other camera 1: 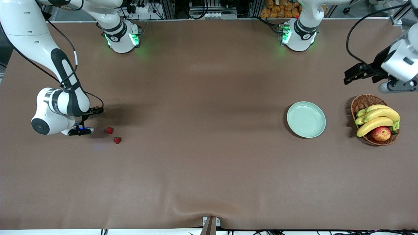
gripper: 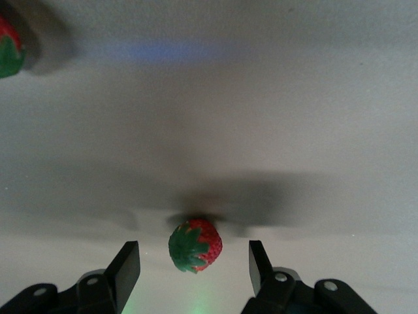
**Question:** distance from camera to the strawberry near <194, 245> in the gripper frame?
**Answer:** 15.0 cm

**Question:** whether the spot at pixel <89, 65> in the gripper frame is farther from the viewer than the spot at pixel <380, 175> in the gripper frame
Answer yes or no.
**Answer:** no

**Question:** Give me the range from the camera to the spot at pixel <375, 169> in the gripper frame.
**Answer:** 12.8 cm

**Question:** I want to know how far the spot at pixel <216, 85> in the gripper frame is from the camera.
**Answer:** 10.7 cm

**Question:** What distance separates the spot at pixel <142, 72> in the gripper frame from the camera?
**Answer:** 10.6 cm

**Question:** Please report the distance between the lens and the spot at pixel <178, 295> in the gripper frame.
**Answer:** 25.4 cm

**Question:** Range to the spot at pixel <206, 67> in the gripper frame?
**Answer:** 10.2 cm

